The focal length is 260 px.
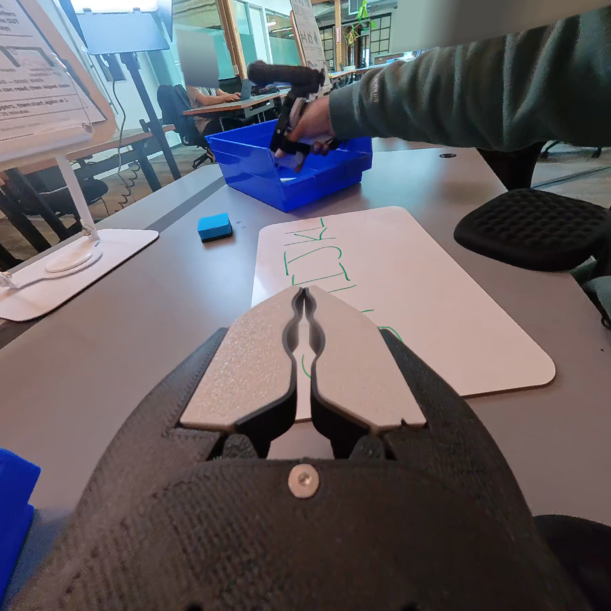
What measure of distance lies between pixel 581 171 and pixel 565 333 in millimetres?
3118

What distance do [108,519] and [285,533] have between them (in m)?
0.034

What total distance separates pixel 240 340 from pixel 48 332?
0.327 meters

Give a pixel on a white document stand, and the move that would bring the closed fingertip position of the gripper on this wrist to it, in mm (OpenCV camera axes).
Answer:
(66,264), offset (-351, -51, 232)

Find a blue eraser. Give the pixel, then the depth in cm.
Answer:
(214, 227), 39.4 cm

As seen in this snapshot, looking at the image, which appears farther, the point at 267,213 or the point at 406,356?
the point at 267,213

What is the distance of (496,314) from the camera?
22.5 centimetres

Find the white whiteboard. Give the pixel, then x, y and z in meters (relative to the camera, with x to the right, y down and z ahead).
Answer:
[430, 297], at (0.122, -0.008, 0.251)

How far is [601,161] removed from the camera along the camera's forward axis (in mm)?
2267

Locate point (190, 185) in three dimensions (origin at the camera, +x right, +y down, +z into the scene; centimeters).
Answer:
(-29.9, -31.2, 66.6)

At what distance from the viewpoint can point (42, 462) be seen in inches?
7.02

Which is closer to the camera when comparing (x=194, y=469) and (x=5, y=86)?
(x=194, y=469)

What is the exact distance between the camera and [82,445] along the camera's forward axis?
7.23 inches

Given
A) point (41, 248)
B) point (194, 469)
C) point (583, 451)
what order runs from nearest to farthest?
point (194, 469) → point (583, 451) → point (41, 248)

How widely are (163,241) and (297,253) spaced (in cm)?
24.3

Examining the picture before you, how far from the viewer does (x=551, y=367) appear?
182 millimetres

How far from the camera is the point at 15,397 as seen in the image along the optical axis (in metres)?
0.223

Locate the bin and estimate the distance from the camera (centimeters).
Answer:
[297,192], 43.3 centimeters

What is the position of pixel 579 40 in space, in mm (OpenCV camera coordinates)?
(251, -243, 235)

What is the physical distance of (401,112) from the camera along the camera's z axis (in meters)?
0.363

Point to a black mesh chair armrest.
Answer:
[535,228]

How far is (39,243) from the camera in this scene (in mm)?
1567
